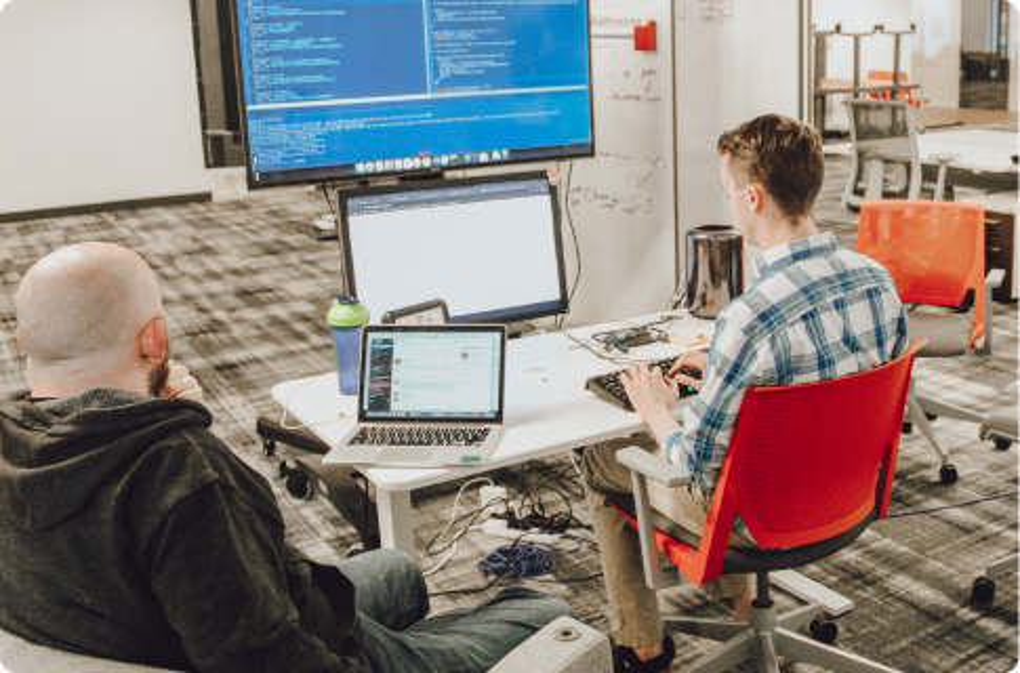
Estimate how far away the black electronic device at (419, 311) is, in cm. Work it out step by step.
Opposite edges: (381, 316), (449, 313)
True size ≈ 16.2 cm
Apparent size = √((449 − 381)² + (316 − 313)²) = 68 px
Focal length ≈ 960 px
Distance from the camera = focal length × true size / apparent size = 960 × 16.2 / 68 = 228.7 cm
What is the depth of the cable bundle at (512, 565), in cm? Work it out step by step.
Opposite edges: (480, 569), (553, 552)
True size ≈ 21.4 cm
Apparent size = √((553 − 480)² + (569 − 552)²) = 75 px
Distance from the camera = focal length × true size / apparent size = 960 × 21.4 / 75 = 273.9 cm
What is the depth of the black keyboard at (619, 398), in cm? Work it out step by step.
Opposite edges: (598, 396), (699, 371)
True size ≈ 23.3 cm
Apparent size = √((699 − 598)² + (396 − 371)²) = 104 px
Distance from the camera = focal length × true size / apparent size = 960 × 23.3 / 104 = 215.1 cm
